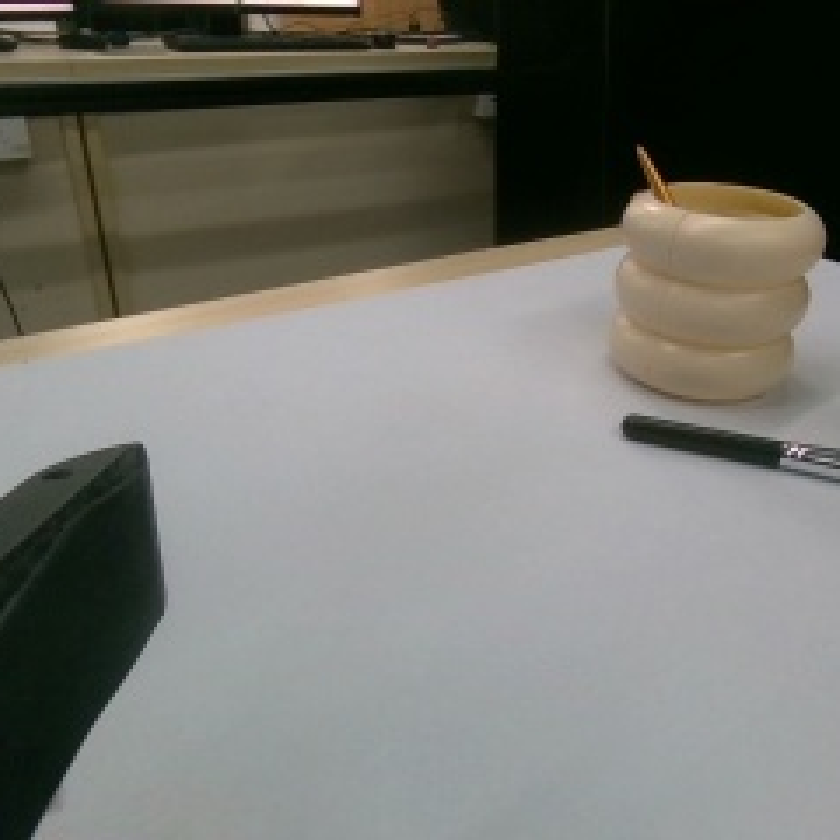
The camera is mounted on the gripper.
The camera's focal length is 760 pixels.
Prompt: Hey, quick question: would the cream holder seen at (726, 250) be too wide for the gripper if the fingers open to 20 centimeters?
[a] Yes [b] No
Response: b

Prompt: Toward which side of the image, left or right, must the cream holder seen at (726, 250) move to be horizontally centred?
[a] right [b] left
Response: b

